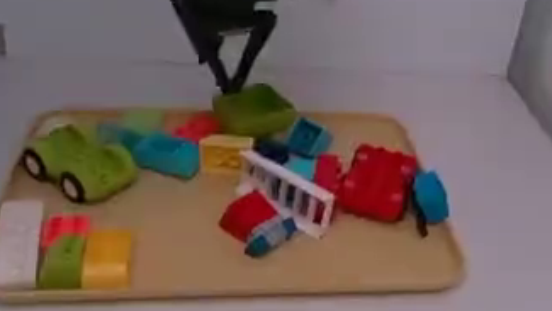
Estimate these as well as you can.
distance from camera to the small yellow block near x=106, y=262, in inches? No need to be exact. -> Roughly 19 inches.
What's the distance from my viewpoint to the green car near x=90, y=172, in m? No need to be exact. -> Roughly 0.57 metres.
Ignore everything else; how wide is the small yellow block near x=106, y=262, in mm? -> Looks like 33 millimetres.
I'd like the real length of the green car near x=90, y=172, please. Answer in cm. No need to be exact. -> About 9 centimetres, I think.
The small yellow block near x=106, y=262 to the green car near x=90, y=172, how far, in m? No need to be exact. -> Somewhere around 0.11 metres.
